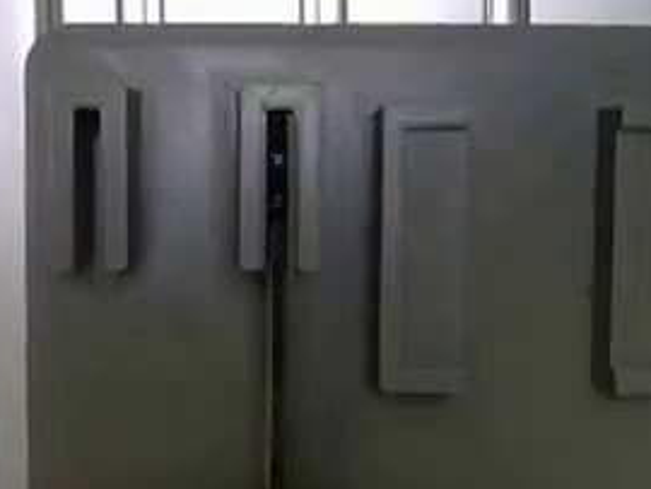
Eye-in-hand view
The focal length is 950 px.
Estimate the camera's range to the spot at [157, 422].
200 mm.
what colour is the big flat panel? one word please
grey
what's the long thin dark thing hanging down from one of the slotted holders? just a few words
a cable or thin strip
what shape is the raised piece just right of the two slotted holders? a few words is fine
a tall upright rectangle
